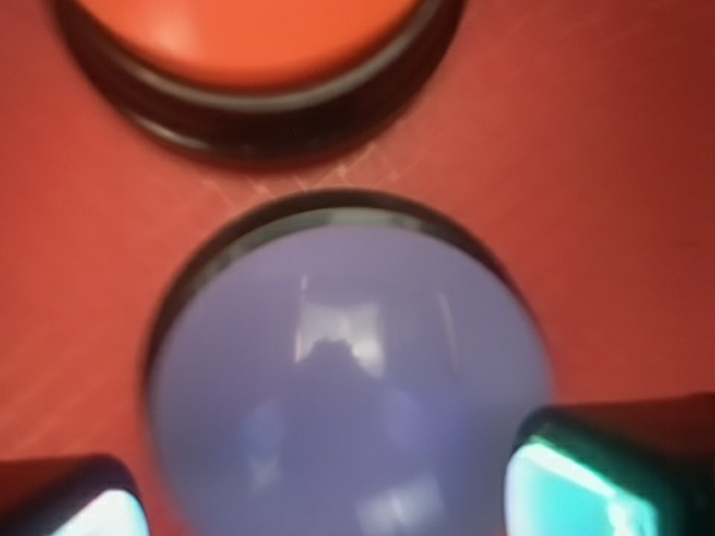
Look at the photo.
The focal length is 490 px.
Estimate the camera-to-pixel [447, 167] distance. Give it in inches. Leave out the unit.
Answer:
4.5
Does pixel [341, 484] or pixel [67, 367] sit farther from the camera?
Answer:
pixel [67, 367]
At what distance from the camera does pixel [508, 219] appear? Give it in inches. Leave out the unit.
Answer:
4.6
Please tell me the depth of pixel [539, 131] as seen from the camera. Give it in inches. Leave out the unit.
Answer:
4.6
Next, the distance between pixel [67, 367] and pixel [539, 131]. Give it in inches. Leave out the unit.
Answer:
4.8
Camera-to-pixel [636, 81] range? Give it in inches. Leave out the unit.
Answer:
4.8
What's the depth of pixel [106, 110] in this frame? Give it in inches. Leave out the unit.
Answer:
4.3
